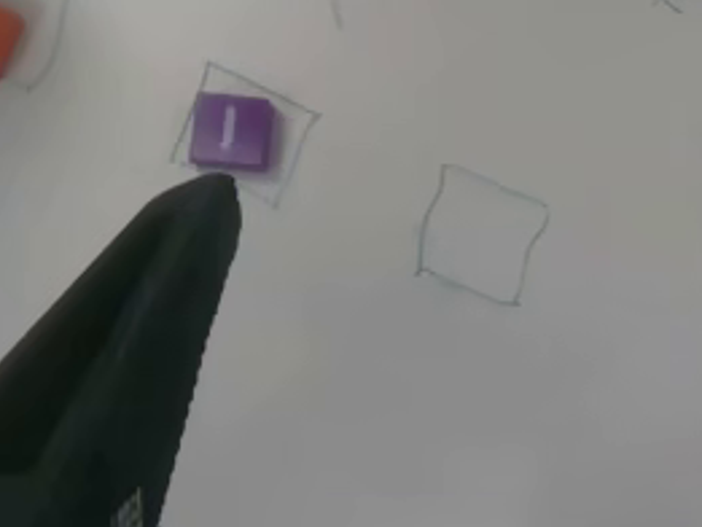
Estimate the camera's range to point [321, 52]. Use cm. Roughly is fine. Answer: 38 centimetres
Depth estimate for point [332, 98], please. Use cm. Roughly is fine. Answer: 38 centimetres
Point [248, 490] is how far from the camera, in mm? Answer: 384 millimetres
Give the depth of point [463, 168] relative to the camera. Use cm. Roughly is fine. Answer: 38 centimetres
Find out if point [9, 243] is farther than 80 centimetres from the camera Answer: no
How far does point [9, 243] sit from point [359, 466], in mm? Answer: 175 millimetres
